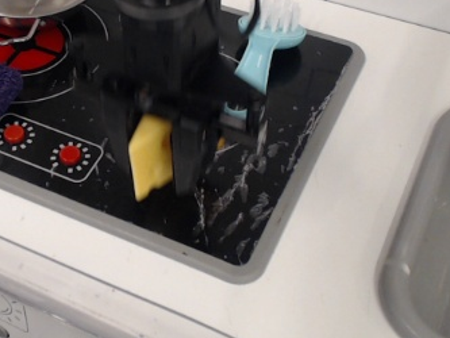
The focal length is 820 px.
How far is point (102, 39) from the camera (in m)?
0.402
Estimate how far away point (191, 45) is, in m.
0.372
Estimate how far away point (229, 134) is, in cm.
38.4
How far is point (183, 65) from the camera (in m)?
0.370
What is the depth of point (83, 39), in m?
0.403
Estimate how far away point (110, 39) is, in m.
0.402
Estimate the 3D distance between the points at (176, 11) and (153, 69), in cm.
3.9
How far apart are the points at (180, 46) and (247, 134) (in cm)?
5.3
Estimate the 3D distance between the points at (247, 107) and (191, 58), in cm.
3.4
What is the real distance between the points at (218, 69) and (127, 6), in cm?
6.0
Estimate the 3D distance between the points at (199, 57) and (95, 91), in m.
0.059
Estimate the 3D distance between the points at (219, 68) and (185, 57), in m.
0.020
